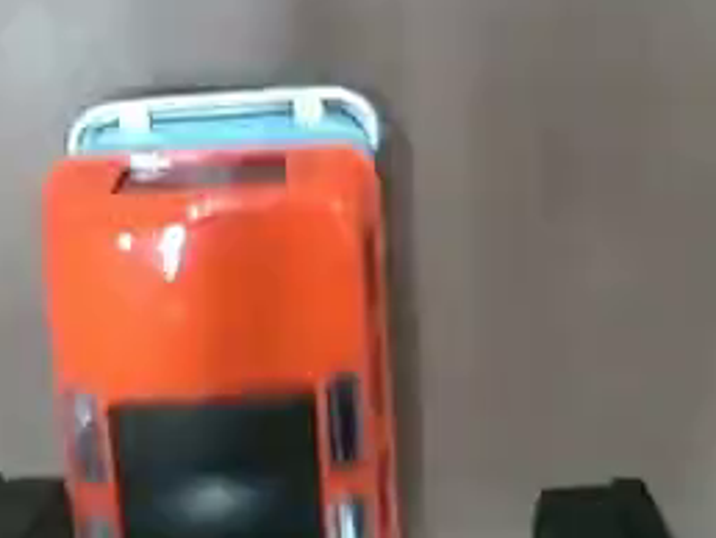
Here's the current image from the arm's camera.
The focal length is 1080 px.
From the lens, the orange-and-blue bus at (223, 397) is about 0.144 m away.
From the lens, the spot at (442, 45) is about 0.177 m away.
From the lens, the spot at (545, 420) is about 0.197 m away.
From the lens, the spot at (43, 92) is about 0.178 m away.
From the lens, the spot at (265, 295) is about 0.141 m away.
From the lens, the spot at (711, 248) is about 0.188 m away.
